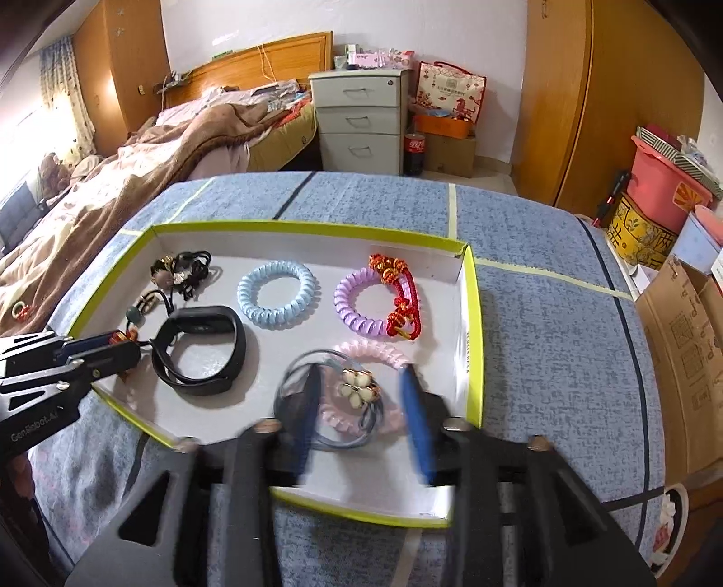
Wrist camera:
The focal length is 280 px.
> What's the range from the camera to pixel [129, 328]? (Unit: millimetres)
164 millimetres
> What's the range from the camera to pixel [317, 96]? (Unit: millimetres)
957 millimetres
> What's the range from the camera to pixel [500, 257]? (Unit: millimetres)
193 millimetres
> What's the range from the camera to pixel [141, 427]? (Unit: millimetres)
90 millimetres
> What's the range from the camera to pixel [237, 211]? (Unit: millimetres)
254 millimetres
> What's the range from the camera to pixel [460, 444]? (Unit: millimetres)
68 millimetres
